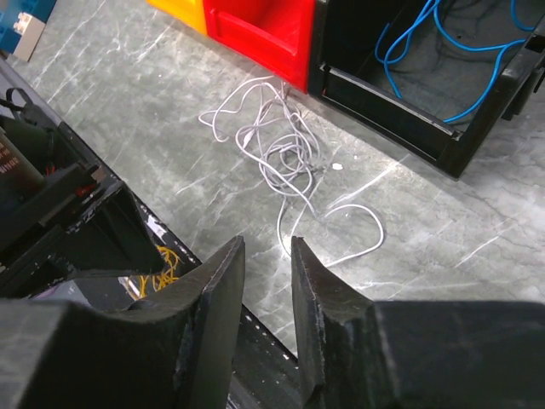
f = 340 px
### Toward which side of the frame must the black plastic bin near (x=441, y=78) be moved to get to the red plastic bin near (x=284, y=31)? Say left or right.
Left

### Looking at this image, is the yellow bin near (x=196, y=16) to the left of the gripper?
Yes

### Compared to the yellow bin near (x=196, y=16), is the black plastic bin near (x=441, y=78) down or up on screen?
Down

